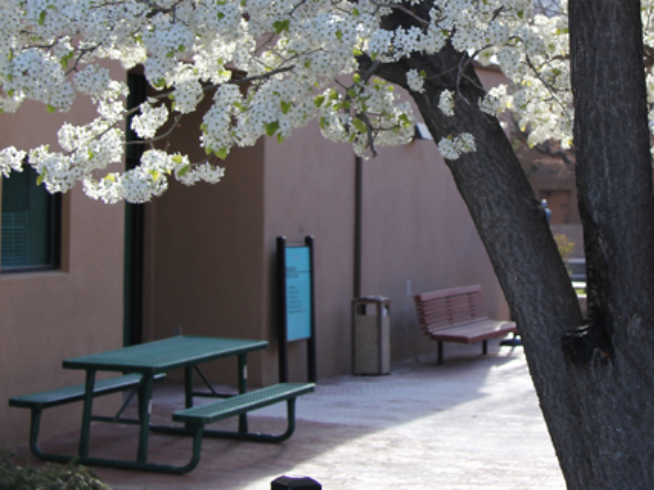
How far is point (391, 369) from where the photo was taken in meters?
12.0

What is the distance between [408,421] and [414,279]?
15.8 feet

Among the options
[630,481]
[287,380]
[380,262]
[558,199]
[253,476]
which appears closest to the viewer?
[630,481]

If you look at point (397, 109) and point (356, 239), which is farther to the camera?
point (356, 239)

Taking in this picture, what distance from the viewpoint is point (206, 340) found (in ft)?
27.5

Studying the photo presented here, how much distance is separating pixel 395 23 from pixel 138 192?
0.96m

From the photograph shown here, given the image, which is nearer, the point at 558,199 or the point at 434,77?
the point at 434,77

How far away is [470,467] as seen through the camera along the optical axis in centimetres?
699

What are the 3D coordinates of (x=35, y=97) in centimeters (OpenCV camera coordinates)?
(-85, -43, 324)

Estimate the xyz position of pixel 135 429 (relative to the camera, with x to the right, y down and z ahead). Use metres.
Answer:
(-1.48, 1.43, 8.51)

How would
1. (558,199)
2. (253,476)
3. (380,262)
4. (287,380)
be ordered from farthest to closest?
1. (558,199)
2. (380,262)
3. (287,380)
4. (253,476)

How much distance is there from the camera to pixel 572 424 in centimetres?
306

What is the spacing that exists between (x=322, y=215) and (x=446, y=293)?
2300 mm

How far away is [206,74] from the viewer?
3948 mm

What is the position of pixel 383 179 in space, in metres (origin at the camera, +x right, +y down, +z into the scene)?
(0.66, -0.75, 12.63)

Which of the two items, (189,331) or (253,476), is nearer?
(253,476)

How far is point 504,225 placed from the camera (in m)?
3.12

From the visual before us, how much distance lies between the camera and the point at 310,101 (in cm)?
324

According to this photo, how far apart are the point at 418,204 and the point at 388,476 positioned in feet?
22.9

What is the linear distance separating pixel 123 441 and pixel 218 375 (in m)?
2.86

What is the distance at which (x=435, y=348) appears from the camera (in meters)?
13.7

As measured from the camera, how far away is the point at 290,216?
1102 cm

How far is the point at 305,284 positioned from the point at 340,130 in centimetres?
762
